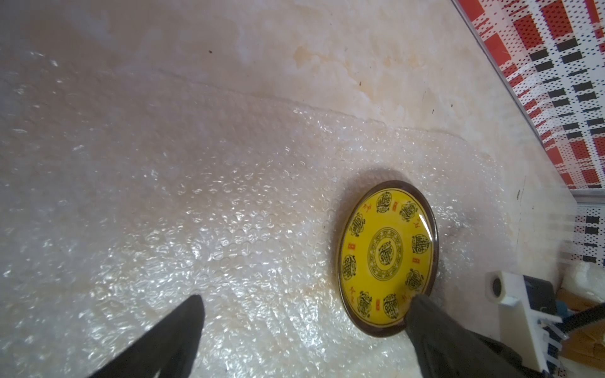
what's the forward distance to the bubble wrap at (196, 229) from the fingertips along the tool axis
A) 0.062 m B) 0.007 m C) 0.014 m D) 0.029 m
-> A) 0.062 m
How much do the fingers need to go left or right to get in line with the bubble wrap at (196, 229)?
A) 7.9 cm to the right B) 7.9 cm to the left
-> B) 7.9 cm to the left
